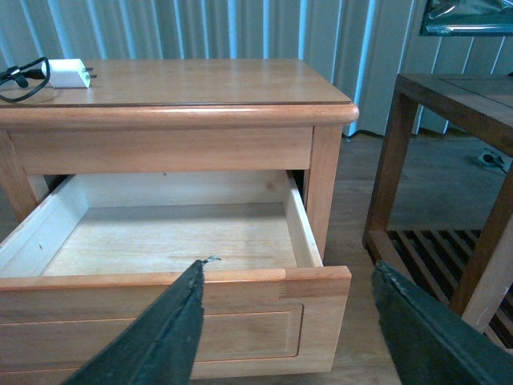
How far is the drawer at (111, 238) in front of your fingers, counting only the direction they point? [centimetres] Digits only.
30
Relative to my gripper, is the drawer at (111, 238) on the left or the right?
left
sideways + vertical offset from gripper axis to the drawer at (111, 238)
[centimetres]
left 23, down 22
